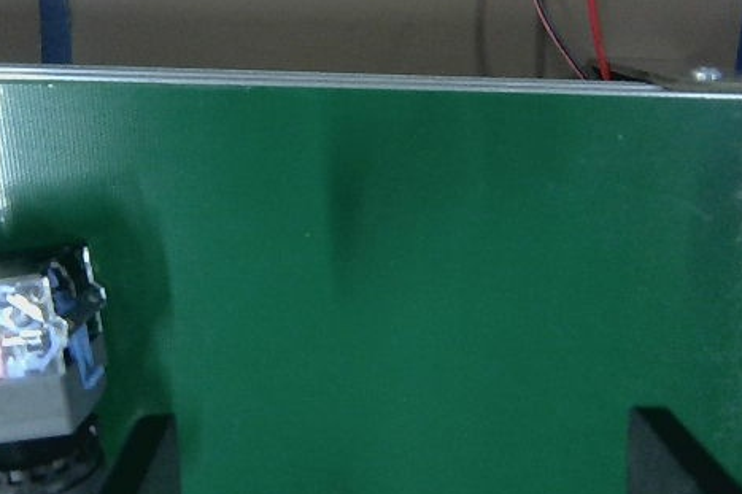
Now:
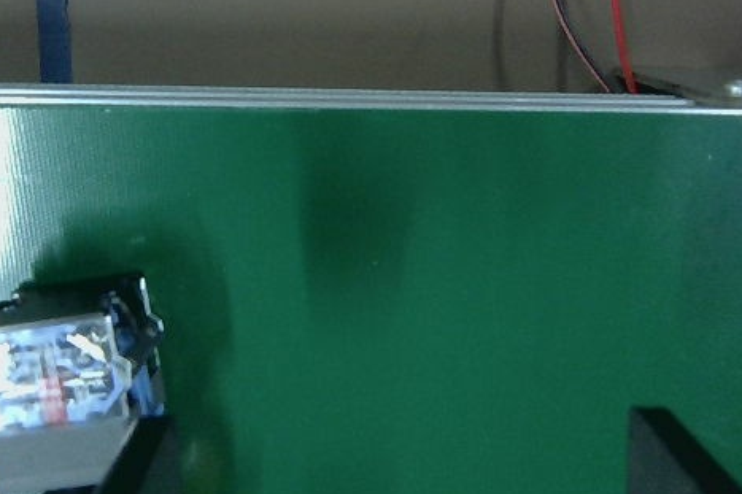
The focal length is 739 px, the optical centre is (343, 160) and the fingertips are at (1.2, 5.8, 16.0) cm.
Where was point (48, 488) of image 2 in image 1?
out of view
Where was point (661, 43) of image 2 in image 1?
[635, 35]
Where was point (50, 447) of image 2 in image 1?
out of view
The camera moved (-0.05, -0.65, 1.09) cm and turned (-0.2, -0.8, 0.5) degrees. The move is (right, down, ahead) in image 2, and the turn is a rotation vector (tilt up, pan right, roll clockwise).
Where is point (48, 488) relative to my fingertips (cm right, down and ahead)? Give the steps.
Match in image 1: out of view, so can't triangulate
Estimated depth ≈ 17.1 cm
Right of the camera = (x - centre x) · depth / focal length = (48 - 343) · 17.1 / 739 = -6.8 cm
Down from the camera = (y - centre y) · depth / focal length = (488 - 160) · 17.1 / 739 = 7.6 cm
Offset = (right, down, depth) - fingertips = (-6.8, 7.6, 17.1) - (1.2, 5.8, 16.0) = (-8.0, 1.8, 1.1) cm
Is that point where the fingertips would close? no
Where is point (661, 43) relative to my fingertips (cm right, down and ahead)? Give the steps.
Match in image 1: (635, 35)
Lens distortion: small
Corrected for the turn = (635, 35) rotated by (0.2, 0.8, -0.5) degrees = (646, 29)
Shift in x = 646 - 661 = -15 px
Pixels from centre = 646 - 343 = 303 px
Depth = (focal length · move right - pixels from centre · move ahead) / shift = (739 · (-0.05) - 303 · 1.09) / (-15) = (-36.95 - 330.27) / (-15) = -367.22 / (-15) = 24.5 cm
Right of the camera = (x - centre x) · depth / focal length = (661 - 343) · 24.5 / 739 = 10.5 cm
Down from the camera = (y - centre y) · depth / focal length = (43 - 160) · 24.5 / 739 = -3.9 cm
Offset = (right, down, depth) - fingertips = (10.5, -3.9, 24.5) - (1.2, 5.8, 16.0) = (9.3, -9.7, 8.5) cm
Is that point where the fingertips would close? no
